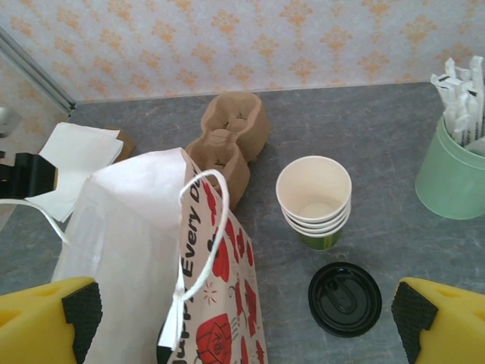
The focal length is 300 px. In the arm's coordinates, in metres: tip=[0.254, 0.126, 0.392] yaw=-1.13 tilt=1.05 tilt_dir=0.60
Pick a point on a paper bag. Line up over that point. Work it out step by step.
Paper bag: at (220, 258)
Spot straight below the gripper: (321, 352)
Error right in the picture ≈ -0.081 m
Error up in the picture ≈ 0.078 m
Picture right, in the arm's axes = (cos(yaw), sin(yaw)) = (cos(-1.13), sin(-1.13)) = (0.427, -0.904)
Picture up, in the arm's axes = (-sin(yaw), cos(yaw)) = (0.904, 0.427)
Move = error right × picture right + error up × picture up = -0.081 × (0.427, -0.904) + 0.078 × (0.904, 0.427) = (0.036, 0.107) m
Goal = tip + move = (0.254, 0.126) + (0.036, 0.107) = (0.290, 0.233) m
Distance to move = √(0.036² + 0.107²) = 0.113 m
Lined up to begin with (within 0.02 m)? 0.113 ≥ 0.02, so no
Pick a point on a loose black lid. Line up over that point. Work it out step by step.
Loose black lid: at (345, 298)
Spot straight below the gripper: (321, 352)
Error right in the picture ≈ 0.042 m
Error up in the picture ≈ 0.060 m
Picture right, in the arm's axes = (cos(yaw), sin(yaw)) = (cos(-1.13), sin(-1.13)) = (0.427, -0.904)
Picture up, in the arm's axes = (-sin(yaw), cos(yaw)) = (0.904, 0.427)
Move = error right × picture right + error up × picture up = 0.042 × (0.427, -0.904) + 0.060 × (0.904, 0.427) = (0.072, -0.012) m
Goal = tip + move = (0.254, 0.126) + (0.072, -0.012) = (0.326, 0.114) m
Distance to move = √(0.072² + (-0.012)²) = 0.073 m
Lined up to begin with (within 0.02 m)? 0.073 ≥ 0.02, so no
